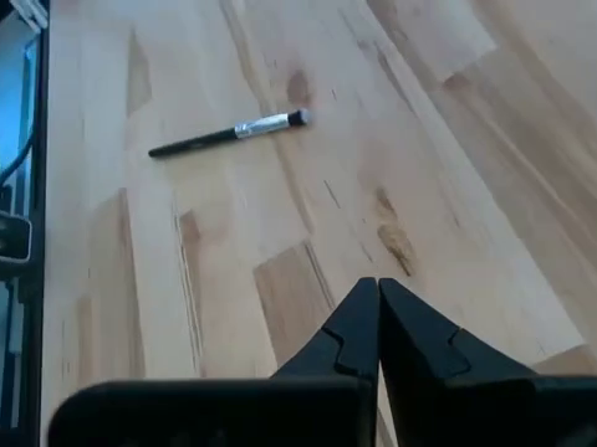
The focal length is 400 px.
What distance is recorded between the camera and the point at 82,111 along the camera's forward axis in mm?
401

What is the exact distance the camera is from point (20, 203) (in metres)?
0.37

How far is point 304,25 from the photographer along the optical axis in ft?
0.93

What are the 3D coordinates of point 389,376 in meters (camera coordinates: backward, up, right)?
(-0.087, -0.034, 0.020)

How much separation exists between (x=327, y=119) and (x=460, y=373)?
8.06 inches

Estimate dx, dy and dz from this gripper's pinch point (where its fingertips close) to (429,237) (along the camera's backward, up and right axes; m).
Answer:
(-0.079, 0.012, 0.039)

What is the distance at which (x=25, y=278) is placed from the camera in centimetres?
34.0

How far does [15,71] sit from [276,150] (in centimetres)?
42.9

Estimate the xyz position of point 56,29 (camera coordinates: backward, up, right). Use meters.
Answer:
(-0.502, 0.227, -0.280)

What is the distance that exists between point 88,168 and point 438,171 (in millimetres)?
298

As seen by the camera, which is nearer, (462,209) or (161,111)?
(462,209)

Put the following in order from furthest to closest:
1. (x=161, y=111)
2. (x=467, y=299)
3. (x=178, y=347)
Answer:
(x=161, y=111) > (x=178, y=347) > (x=467, y=299)

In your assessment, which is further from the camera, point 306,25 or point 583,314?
point 306,25

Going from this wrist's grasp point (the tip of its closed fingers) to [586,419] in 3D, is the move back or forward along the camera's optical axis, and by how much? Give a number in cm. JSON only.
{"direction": "back", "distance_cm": 7.5}

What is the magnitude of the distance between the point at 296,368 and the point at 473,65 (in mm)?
201

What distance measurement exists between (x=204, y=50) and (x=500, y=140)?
0.820 ft

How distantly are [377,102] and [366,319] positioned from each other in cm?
17.8

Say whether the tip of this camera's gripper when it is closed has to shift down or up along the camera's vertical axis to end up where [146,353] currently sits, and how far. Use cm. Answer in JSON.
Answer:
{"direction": "down", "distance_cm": 6.0}

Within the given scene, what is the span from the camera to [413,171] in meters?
0.20

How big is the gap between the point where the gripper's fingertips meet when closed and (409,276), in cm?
8.3

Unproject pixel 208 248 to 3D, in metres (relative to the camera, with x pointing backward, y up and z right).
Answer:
(-0.258, -0.016, -0.055)

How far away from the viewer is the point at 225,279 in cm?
24.3

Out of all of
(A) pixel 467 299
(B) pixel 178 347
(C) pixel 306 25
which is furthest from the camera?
(C) pixel 306 25

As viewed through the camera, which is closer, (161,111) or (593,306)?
(593,306)

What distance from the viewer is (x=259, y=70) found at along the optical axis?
29.1 cm

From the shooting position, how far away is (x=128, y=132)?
1.144 feet

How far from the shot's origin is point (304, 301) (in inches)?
8.29
